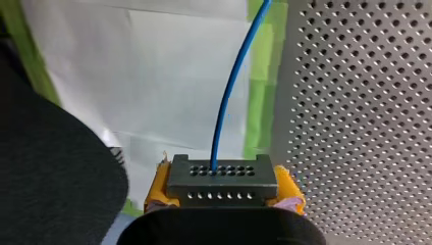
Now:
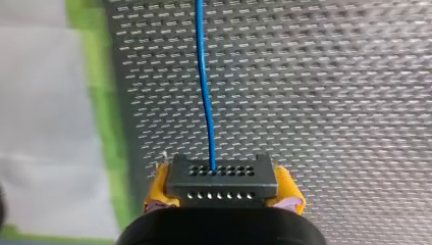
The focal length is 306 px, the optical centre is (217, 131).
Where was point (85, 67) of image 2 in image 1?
[253, 60]
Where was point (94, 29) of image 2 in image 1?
[274, 22]
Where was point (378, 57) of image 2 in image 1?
out of view
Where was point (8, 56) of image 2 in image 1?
[177, 45]
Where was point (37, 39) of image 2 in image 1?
[213, 30]
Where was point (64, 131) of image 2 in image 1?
[210, 119]
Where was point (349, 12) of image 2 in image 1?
out of view
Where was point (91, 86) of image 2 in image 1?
[252, 78]
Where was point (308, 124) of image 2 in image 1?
out of view
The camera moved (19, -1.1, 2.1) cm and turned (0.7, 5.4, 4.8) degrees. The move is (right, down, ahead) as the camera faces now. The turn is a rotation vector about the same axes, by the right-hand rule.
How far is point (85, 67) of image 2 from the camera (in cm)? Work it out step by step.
In image 1: (253, 60)
Lens distortion: small
Corrected for the turn = (253, 60) rotated by (-0.7, -5.4, -4.8) degrees = (218, 63)
Parallax in x = 218 - 85 = 133 px
Pixels from centre = 218 - 217 = 1 px
Depth = (focal length * move right - pixels from centre * move ahead) / parallax = (306 * 19 - 1 * 2.1) / 133 = (5814 - 2.1) / 133 = 5811.9 / 133 = 43.7 cm
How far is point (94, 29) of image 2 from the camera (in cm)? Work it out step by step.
In image 1: (274, 22)
Lens distortion: small
Corrected for the turn = (274, 22) rotated by (-0.7, -5.4, -4.8) degrees = (235, 24)
Parallax in x = 235 - 94 = 141 px
Pixels from centre = 235 - 217 = 18 px
Depth = (focal length * move right - pixels from centre * move ahead) / parallax = (306 * 19 - 18 * 2.1) / 141 = (5814 - 37.8) / 141 = 5776.2 / 141 = 41.0 cm
